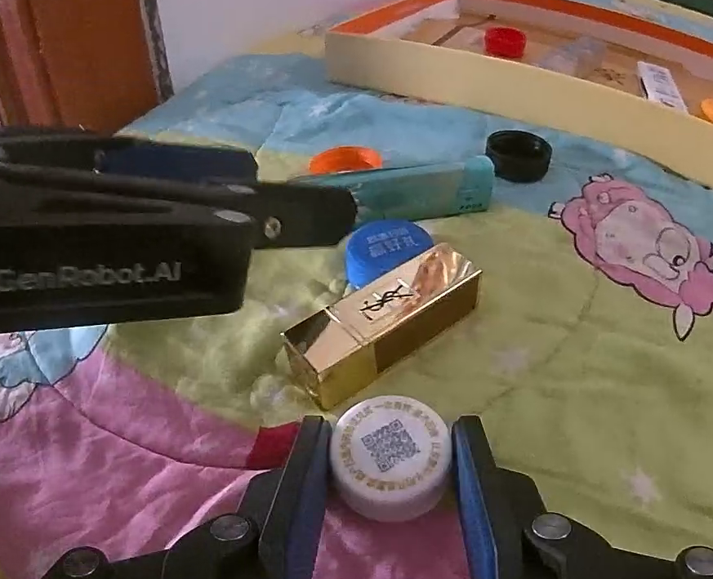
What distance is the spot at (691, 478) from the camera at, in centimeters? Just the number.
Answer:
10.9
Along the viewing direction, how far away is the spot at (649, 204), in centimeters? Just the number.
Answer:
19.5
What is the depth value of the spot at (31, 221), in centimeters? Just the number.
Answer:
6.6
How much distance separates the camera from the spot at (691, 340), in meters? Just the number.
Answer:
0.142
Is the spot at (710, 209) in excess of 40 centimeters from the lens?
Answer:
no
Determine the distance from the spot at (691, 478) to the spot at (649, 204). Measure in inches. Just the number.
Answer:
5.2
